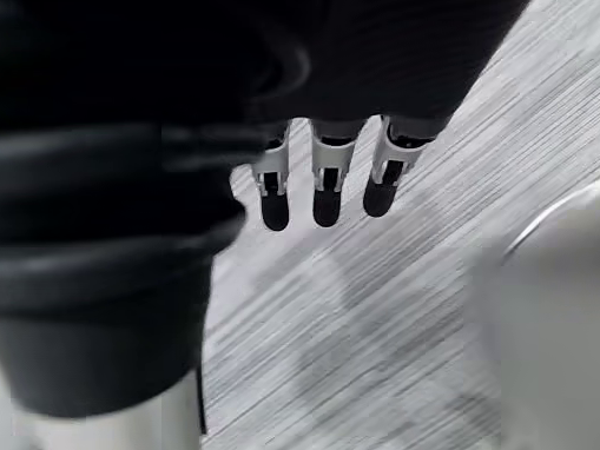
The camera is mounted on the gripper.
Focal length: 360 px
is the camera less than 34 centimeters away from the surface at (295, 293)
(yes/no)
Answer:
No.
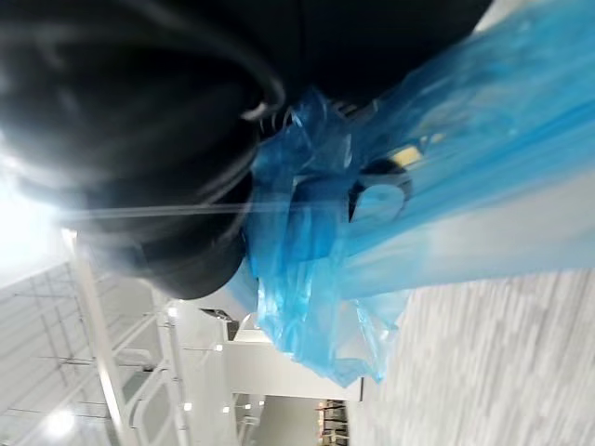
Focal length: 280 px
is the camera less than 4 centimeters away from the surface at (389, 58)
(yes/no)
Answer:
No.
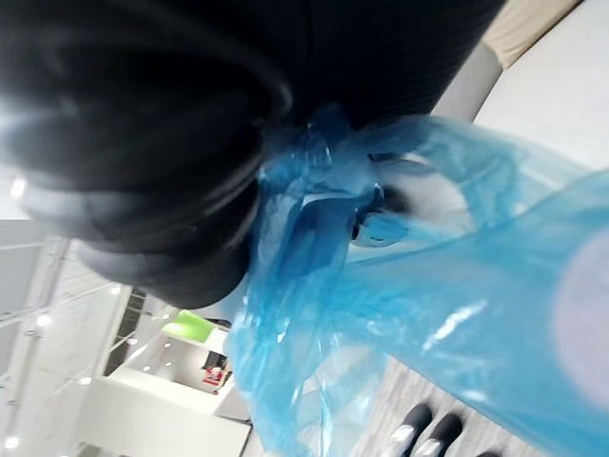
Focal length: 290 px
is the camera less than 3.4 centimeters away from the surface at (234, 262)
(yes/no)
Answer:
No.
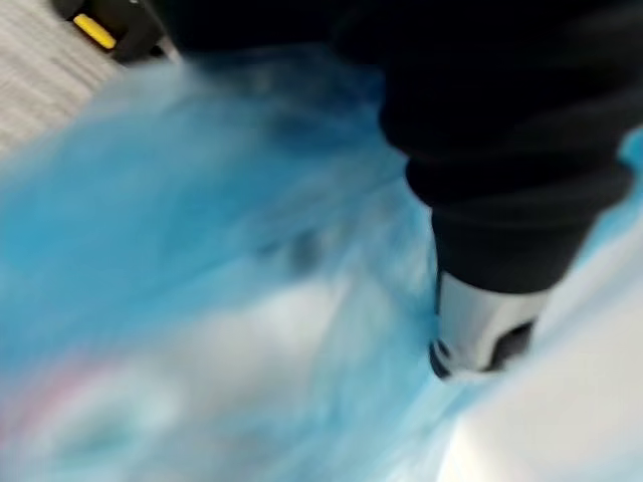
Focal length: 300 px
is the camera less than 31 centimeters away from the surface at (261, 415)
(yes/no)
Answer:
Yes.
